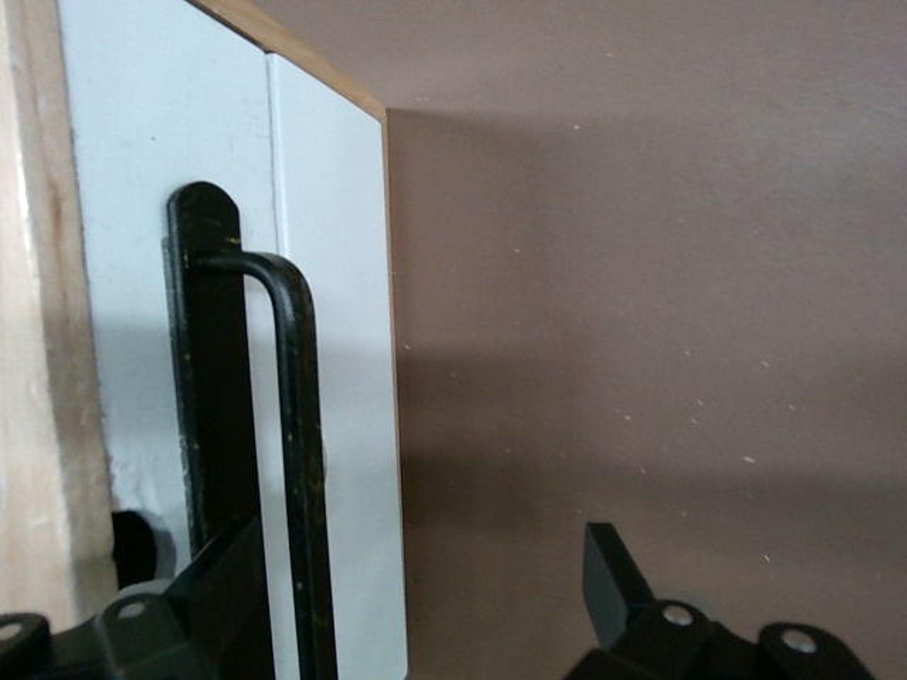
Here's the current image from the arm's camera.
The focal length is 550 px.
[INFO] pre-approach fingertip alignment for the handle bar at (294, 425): Left 37 millimeters; up 39 millimeters.
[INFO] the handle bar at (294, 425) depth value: 160 millimeters.
